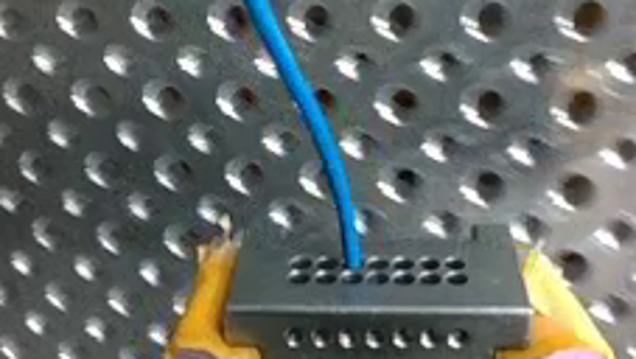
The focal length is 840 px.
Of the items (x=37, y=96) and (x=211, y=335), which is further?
(x=37, y=96)

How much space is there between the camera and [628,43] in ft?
0.569

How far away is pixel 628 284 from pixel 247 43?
0.347 feet

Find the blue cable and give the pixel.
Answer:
(261, 12)

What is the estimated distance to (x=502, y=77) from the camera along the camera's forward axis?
0.184 meters

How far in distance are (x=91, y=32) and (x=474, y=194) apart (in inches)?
4.03

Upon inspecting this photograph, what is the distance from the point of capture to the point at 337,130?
0.201m

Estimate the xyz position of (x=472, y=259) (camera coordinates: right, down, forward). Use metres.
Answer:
(0.022, 0.011, 0.119)

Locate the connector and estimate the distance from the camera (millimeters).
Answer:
[376,295], 114 millimeters

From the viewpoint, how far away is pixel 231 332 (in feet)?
0.381

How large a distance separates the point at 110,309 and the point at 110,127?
0.056m

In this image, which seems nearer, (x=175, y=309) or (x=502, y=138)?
(x=502, y=138)

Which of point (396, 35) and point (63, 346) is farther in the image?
point (63, 346)

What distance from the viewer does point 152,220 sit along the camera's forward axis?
0.228 metres

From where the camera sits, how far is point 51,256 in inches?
9.56

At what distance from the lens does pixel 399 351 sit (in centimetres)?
11.3

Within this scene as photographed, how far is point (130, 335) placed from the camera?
9.70 inches

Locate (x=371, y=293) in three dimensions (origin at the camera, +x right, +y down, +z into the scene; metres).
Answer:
(0.007, 0.015, 0.114)

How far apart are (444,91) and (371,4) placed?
1.00 inches
